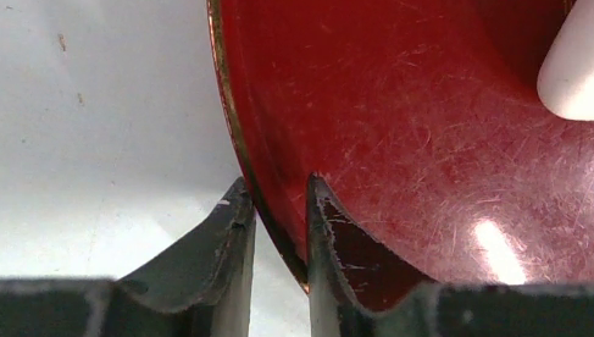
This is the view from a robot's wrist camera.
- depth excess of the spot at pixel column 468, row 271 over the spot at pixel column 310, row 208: 67 millimetres
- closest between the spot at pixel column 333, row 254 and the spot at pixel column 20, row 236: The spot at pixel column 333, row 254
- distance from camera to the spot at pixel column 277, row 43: 140 millimetres
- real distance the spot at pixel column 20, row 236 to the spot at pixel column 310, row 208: 78 millimetres
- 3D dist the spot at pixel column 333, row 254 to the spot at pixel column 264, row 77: 66 millimetres
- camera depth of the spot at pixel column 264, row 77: 141 millimetres
